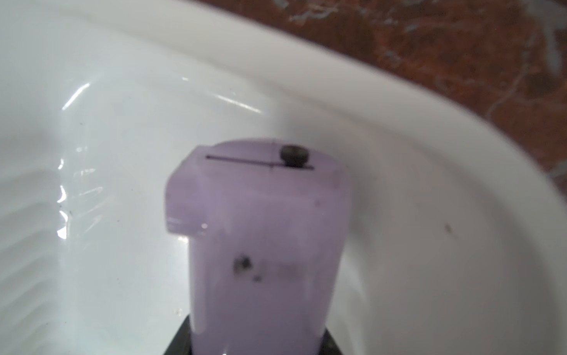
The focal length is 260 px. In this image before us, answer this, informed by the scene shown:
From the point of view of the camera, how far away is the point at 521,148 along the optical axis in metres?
0.103

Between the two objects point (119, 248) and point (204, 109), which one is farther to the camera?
point (119, 248)

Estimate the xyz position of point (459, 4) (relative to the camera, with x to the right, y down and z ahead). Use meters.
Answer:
(0.054, -0.050, 0.089)

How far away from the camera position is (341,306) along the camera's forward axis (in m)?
0.127

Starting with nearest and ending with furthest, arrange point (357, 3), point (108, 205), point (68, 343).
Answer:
point (357, 3), point (108, 205), point (68, 343)

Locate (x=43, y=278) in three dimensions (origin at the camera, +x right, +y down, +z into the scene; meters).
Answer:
(-0.123, 0.048, 0.118)

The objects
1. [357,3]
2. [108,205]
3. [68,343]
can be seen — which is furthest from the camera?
[68,343]

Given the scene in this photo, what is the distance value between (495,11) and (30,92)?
16.0 cm

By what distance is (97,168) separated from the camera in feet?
0.341

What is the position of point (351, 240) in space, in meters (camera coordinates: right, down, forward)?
(0.028, 0.025, 0.115)

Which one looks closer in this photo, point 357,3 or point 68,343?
point 357,3

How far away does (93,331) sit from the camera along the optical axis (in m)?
0.139

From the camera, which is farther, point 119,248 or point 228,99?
point 119,248

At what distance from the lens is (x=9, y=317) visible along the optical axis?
10.3 centimetres

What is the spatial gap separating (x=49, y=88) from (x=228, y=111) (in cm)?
6.9

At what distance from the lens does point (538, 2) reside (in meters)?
0.089

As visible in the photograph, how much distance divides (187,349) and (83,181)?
0.276 feet

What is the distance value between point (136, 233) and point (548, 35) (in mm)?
165

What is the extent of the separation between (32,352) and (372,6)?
0.717 ft

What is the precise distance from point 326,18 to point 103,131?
0.093 meters

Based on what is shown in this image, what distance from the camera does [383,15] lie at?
0.090m

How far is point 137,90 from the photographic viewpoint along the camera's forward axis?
9.3 centimetres

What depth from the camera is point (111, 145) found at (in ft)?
0.328
